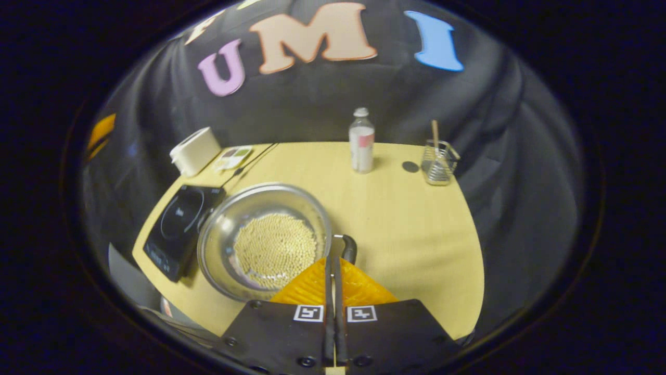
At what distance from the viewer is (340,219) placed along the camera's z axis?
1.214ft

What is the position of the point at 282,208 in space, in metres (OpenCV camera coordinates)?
(-0.108, 0.039, 0.336)

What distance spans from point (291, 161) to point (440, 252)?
0.536m

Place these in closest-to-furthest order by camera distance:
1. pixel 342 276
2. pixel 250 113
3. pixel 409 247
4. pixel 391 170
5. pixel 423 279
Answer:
pixel 342 276 < pixel 423 279 < pixel 409 247 < pixel 391 170 < pixel 250 113

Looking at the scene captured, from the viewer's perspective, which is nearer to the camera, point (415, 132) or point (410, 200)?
point (410, 200)

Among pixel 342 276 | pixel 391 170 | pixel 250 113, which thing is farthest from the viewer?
pixel 250 113

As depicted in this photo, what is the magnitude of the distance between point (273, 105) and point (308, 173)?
0.337 metres

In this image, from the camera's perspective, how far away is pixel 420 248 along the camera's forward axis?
0.292 meters

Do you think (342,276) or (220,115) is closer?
(342,276)

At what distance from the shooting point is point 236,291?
0.193 metres

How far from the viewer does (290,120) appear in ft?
1.860

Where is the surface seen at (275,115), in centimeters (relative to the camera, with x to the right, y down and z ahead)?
(-22.5, -33.3, 55.2)

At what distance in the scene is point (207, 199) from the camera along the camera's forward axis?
1.222ft

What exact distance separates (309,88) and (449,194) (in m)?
0.568

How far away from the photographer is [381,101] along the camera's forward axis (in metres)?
0.455

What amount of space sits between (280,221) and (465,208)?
462mm

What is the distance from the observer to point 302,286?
0.094 metres

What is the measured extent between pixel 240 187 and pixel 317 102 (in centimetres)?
41.4

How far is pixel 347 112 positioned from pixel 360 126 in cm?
18.4

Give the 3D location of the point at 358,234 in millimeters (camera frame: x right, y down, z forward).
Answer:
(51, 101, 337)

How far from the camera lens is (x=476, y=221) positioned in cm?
60.9

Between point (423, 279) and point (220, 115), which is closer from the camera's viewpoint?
point (423, 279)

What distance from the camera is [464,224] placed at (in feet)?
1.011
